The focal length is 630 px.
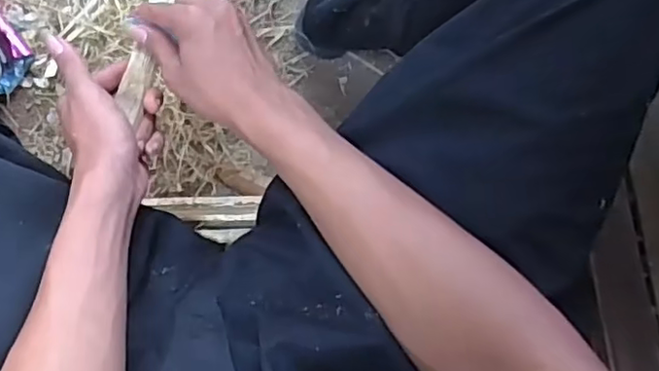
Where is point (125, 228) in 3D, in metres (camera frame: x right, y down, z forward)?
(-0.140, 0.029, 0.415)

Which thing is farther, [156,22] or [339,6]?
[339,6]

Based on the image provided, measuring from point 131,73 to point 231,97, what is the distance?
0.10 m

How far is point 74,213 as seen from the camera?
387mm

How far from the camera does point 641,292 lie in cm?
67.1

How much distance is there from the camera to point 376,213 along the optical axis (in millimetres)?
383

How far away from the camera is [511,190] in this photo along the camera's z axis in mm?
410

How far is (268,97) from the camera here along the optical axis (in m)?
0.43

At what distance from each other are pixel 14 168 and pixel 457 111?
0.961 feet

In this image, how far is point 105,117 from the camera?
1.345 feet

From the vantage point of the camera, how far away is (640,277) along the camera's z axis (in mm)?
670

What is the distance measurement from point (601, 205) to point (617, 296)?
27.2 centimetres

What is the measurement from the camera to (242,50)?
1.459 ft

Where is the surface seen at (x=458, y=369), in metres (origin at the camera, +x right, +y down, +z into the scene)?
(0.063, 0.095, 0.364)

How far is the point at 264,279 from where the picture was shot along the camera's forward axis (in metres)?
0.43

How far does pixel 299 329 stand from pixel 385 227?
3.06 inches

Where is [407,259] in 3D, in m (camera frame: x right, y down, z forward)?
(0.039, 0.040, 0.373)

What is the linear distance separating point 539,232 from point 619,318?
306mm

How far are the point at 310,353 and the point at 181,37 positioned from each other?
23.1cm
